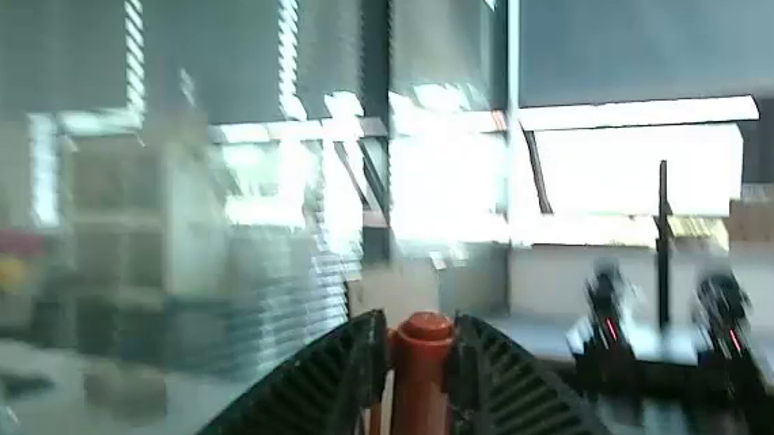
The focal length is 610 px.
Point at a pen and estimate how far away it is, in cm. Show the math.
Location: (424, 392)
Edge pixels: (389, 432), (445, 434)
Size in pixels = sqrt((445 - 389)^2 + (434 - 432)^2) = 56 px
True size ≈ 1.2 cm
Distance from the camera = focal length * true size / size in pixels = 610 * 1.2 / 56 = 13.1 cm
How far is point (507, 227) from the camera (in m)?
2.182
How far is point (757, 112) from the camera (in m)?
1.824
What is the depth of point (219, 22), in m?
1.030
